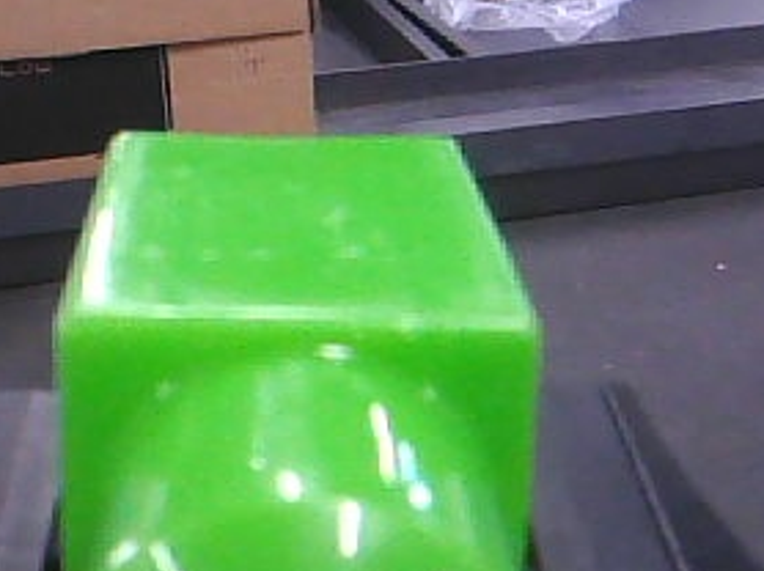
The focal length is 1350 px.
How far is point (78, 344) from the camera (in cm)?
8.5
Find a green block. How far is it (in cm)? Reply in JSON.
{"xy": [300, 319], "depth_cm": 8.5}
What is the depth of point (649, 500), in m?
0.09
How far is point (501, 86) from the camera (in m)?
1.25
